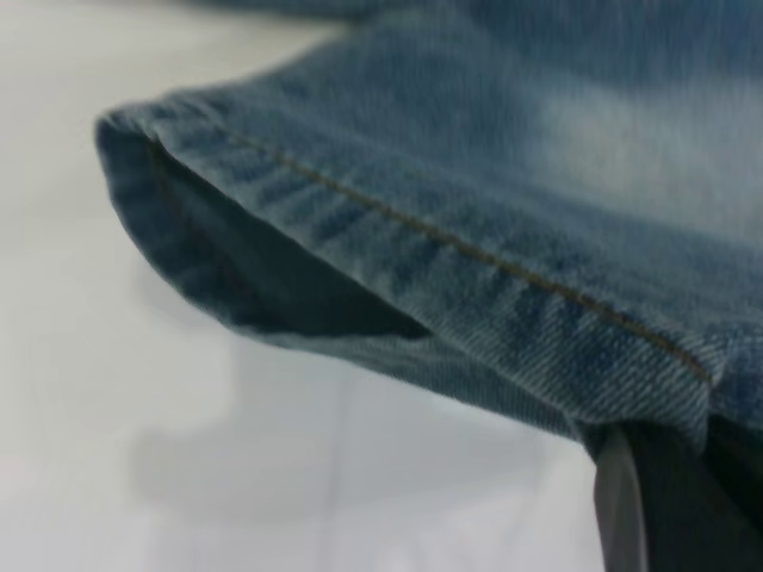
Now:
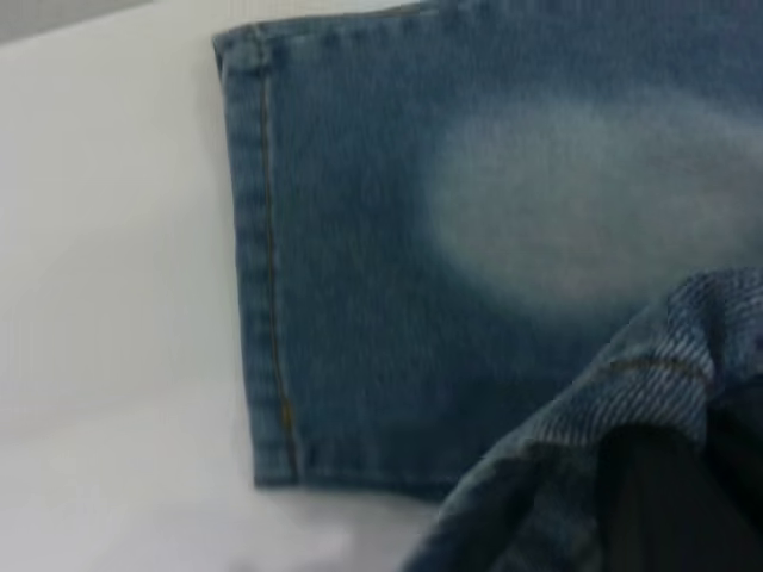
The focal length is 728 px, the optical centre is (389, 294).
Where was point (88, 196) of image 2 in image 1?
out of view
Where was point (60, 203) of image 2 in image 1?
out of view
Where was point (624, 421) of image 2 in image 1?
on the gripper
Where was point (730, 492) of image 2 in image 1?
on the gripper
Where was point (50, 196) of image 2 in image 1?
out of view
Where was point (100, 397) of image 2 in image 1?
out of view
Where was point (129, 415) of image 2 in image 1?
out of view
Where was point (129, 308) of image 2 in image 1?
out of view
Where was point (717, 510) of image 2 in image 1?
on the gripper
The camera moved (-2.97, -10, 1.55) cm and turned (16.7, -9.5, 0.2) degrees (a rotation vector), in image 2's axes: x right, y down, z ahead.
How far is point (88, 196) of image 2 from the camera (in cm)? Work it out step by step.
Same point in image 1: out of view, so can't triangulate
Estimated depth ≈ 31.3 cm
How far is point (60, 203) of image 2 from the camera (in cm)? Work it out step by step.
Same point in image 1: out of view, so can't triangulate
Estimated depth ≈ 31.1 cm
